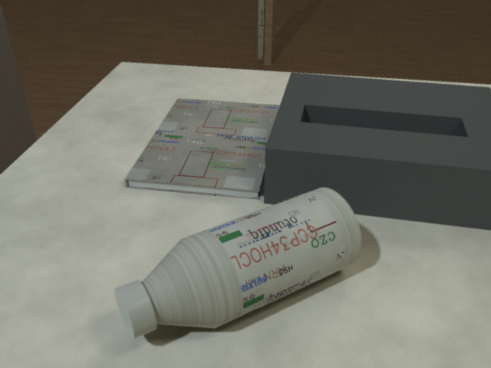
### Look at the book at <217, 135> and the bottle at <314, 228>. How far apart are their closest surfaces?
60 mm.

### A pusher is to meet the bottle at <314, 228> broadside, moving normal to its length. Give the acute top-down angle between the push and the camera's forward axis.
31°.

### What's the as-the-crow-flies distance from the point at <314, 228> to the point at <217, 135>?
213 mm.

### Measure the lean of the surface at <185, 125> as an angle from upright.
90°.

